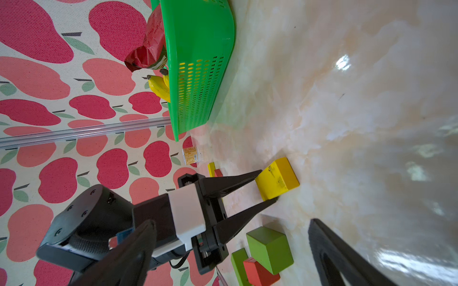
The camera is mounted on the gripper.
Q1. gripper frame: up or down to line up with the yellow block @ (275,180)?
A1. down

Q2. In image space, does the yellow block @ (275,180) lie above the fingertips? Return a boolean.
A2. true

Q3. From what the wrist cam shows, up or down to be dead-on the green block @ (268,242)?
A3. down

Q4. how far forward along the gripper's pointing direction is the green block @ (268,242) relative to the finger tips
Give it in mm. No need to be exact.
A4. 55

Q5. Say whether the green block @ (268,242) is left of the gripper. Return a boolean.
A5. false

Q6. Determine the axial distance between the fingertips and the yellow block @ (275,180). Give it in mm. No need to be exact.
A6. 75

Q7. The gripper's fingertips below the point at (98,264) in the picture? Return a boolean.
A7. false

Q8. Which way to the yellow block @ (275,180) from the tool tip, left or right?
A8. right

